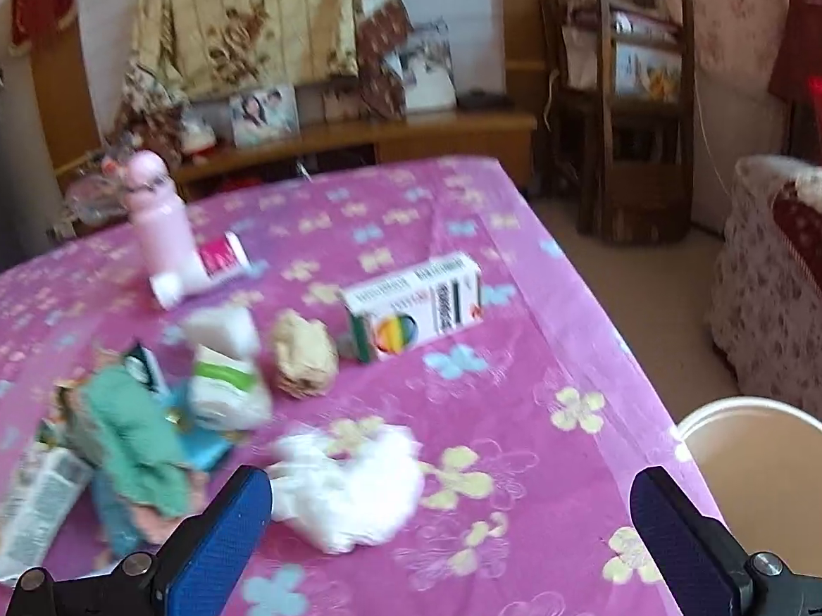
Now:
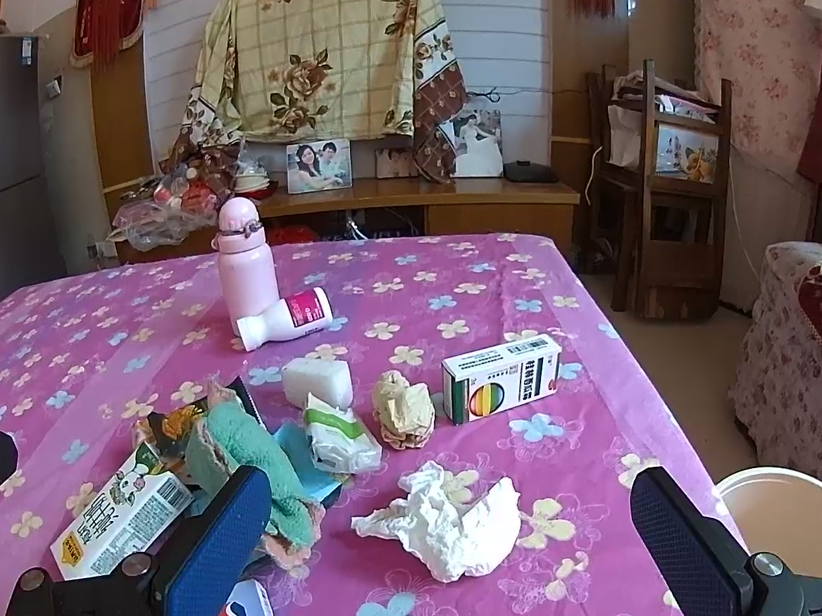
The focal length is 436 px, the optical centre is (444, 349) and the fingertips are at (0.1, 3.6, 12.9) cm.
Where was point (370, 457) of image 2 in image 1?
[257, 409]
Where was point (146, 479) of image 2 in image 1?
[43, 457]
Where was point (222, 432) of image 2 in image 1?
[99, 399]
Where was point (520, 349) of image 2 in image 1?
[430, 273]
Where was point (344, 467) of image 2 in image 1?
[228, 424]
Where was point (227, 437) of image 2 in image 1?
[104, 404]
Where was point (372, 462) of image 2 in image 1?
[261, 415]
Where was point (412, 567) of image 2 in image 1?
[301, 535]
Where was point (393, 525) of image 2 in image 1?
[279, 487]
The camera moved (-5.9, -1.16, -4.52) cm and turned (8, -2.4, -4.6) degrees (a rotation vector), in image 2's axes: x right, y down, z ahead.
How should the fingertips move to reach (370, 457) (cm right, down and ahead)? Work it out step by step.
In image 1: (257, 409)
Lens distortion: too large to triangulate
Depth by eye ≈ 30.1 cm
Right of the camera ≈ -5.3 cm
Down from the camera ≈ 7.7 cm
From the fingertips = (right, down, depth) - fingertips = (-5.3, 7.7, 30.1) - (0.1, 3.6, 12.9) = (-5.4, 4.1, 17.2) cm
If I closed now, would that point be between the fingertips? no
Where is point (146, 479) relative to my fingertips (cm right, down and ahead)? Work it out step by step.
In image 1: (43, 457)
Lens distortion: too large to triangulate
Depth by eye ≈ 23.0 cm
Right of the camera ≈ -19.7 cm
Down from the camera ≈ 8.6 cm
From the fingertips = (right, down, depth) - fingertips = (-19.7, 8.6, 23.0) - (0.1, 3.6, 12.9) = (-19.8, 5.0, 10.1) cm
If I closed now, would that point be between the fingertips? no
